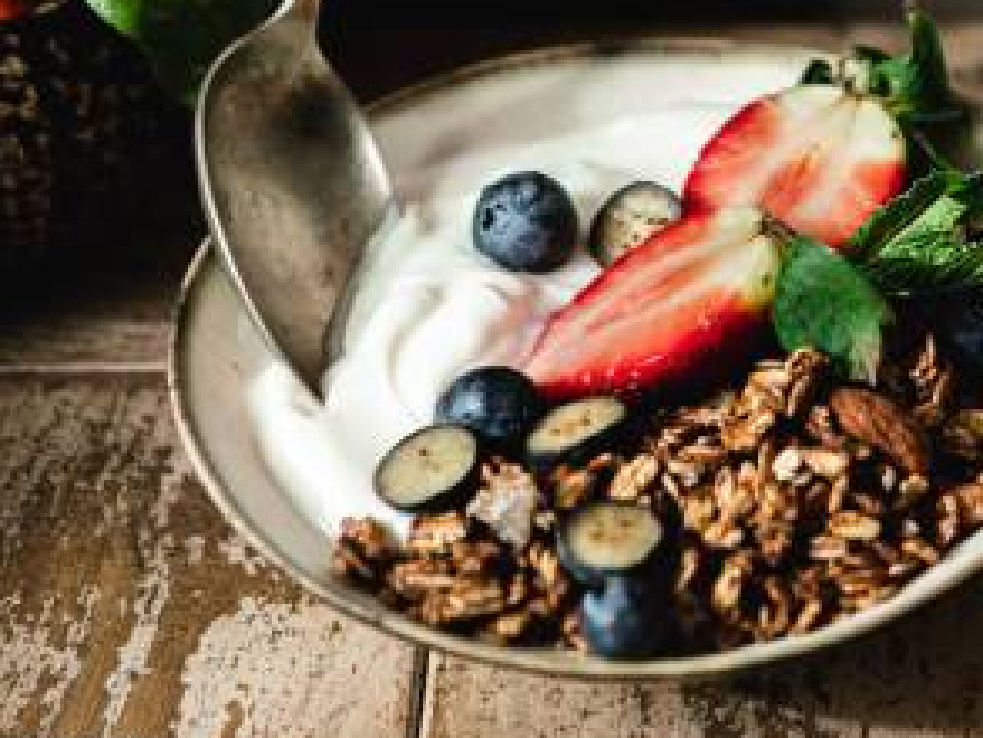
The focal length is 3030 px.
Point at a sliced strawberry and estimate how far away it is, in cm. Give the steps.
Location: (665, 313)
Opposite edges: (538, 387), (776, 243)
Size in pixels = sqrt((776 - 538)^2 + (387 - 243)^2) = 278 px
Actual size ≈ 4.8 cm
Depth = focal length * actual size / size in pixels = 3030 * 4.8 / 278 = 52.3 cm
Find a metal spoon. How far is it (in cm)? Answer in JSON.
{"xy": [290, 92], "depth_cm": 56.1}
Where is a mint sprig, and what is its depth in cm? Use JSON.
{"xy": [894, 270], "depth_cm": 53.0}
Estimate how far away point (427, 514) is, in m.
0.500
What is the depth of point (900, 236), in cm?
53.6
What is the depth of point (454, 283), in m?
0.543
